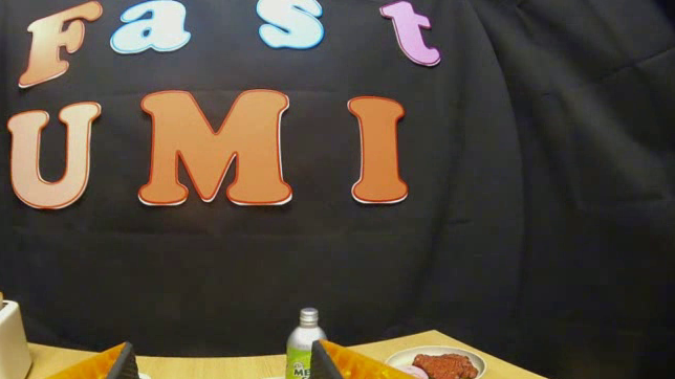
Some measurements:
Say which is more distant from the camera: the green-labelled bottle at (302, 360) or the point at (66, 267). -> The point at (66, 267).
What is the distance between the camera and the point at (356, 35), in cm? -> 94.5 centimetres.
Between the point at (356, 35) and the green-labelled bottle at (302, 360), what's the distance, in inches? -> 37.8 inches.
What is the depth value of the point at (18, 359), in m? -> 0.322 metres.
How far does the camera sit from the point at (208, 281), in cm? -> 72.2 centimetres.
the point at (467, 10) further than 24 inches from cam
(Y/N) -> Y.
